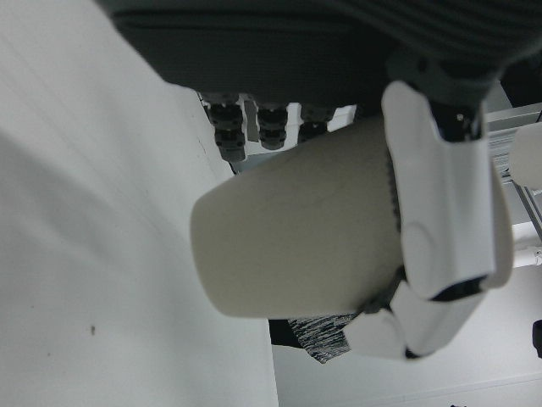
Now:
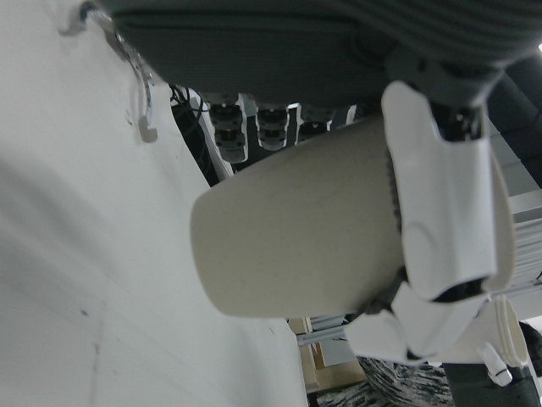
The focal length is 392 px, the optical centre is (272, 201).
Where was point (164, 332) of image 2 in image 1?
[45, 65]
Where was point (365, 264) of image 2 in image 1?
moved
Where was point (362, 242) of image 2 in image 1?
moved
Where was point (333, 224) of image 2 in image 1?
moved
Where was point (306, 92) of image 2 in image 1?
on the gripper
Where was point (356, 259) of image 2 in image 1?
moved
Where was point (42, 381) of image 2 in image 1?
out of view
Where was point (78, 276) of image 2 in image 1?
out of view
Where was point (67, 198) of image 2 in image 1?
out of view
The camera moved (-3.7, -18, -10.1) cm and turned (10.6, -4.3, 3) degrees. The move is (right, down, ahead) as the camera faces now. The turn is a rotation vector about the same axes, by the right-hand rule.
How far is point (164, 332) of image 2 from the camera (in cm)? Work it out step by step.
Match in image 1: (45, 65)
Lens distortion: small
Corrected for the turn = (45, 65) rotated by (-10.6, 4.3, -3) degrees = (87, 156)
Parallax in y = 156 - 332 = -176 px
Pixels from centre = 156 - 201 = -45 px
Depth = (focal length * move down - pixels from centre * move ahead) / parallax = (392 * (-18) - (-45) * (-10.1)) / (-176) = (-7056 - 454.5) / (-176) = -7510.5 / (-176) = 42.7 cm
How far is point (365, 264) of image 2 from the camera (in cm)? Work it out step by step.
Match in image 1: it moved, so can't triangulate
Depth by eye: about 11.1 cm
